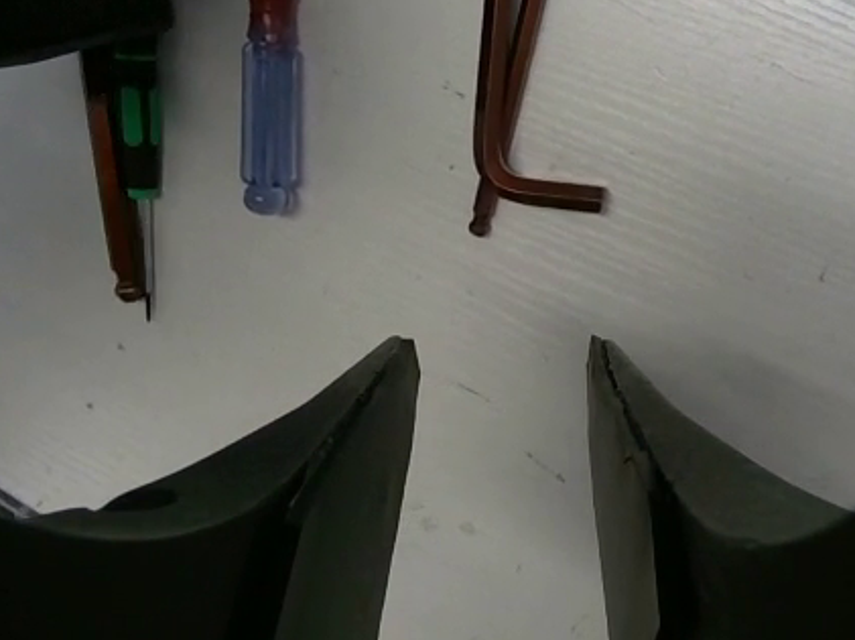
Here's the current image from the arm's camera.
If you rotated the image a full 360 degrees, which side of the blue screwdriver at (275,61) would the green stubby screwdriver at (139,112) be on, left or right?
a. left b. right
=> a. left
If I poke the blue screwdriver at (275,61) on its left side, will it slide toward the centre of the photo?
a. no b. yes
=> b. yes
